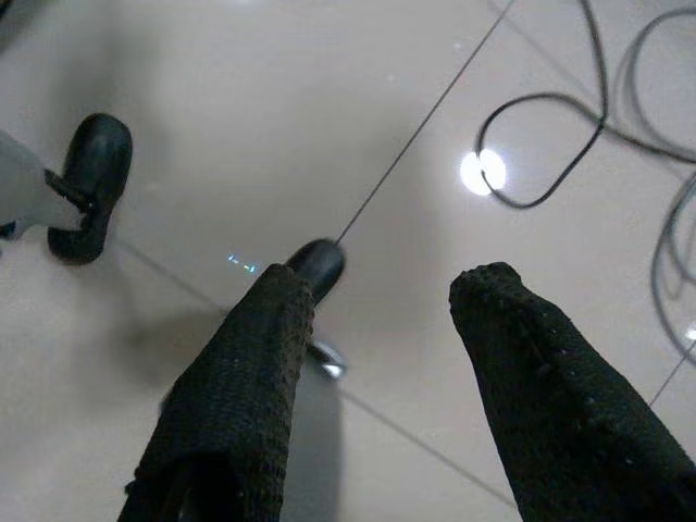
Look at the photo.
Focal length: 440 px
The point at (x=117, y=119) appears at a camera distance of 0.57 m.
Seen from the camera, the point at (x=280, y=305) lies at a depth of 0.08 m.
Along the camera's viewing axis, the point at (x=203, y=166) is 0.59 m out.
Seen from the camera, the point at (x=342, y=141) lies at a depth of 0.60 m.
